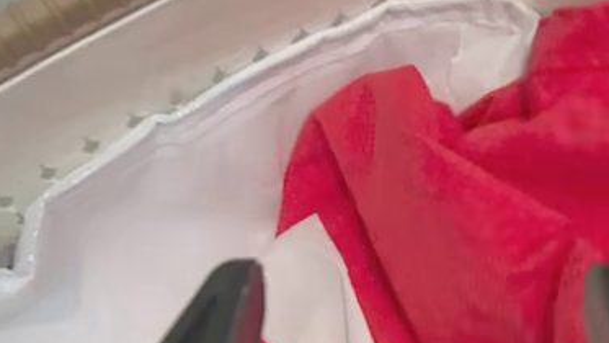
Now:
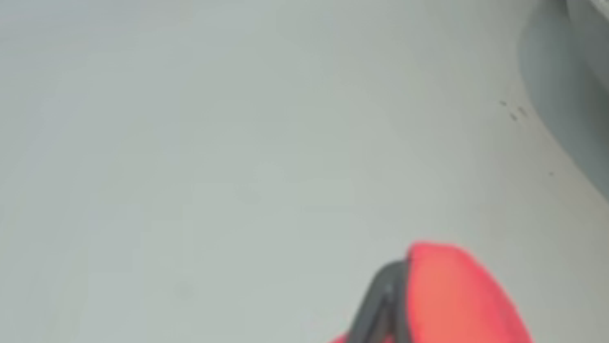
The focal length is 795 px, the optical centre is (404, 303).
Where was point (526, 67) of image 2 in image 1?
out of view
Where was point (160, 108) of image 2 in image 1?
out of view
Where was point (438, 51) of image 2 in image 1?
out of view
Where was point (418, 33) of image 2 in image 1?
out of view
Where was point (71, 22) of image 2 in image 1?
out of view
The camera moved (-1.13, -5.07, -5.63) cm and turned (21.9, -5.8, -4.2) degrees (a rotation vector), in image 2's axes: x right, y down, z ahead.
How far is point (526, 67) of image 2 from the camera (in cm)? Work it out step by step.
Same point in image 1: out of view, so can't triangulate
Depth ≈ 57.2 cm
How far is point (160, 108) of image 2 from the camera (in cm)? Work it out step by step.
Same point in image 1: out of view, so can't triangulate
Depth ≈ 50.7 cm
